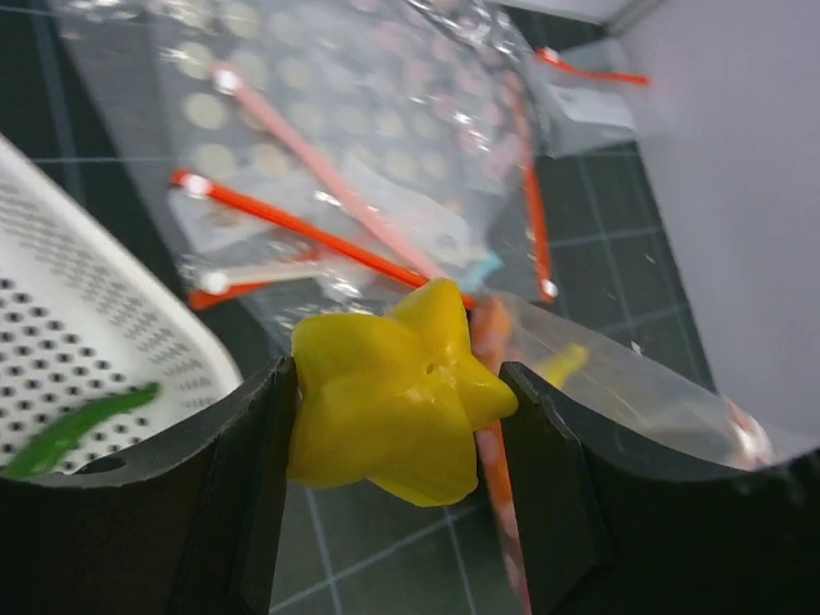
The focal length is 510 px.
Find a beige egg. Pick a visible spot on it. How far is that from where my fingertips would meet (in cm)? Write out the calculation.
Where the fingertips would meet: pixel (399, 371), depth ≈ 14.9 cm
Beige egg: pixel (206, 112), depth ≈ 38.1 cm
Ahead = object depth − fingertip depth = 38.1 − 14.9 = 23.2 cm
Right of the fingertips ≈ -15.2 cm
Down from the fingertips ≈ -16.9 cm
Straight-line distance = √(ahead² + right² + down²) = √(23.2² + (-15.2)² + (-16.9)²) = 32.5 cm
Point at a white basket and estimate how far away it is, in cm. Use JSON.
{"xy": [92, 329], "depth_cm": 30.8}
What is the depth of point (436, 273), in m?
0.442
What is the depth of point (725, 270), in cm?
68.6
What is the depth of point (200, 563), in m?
0.076
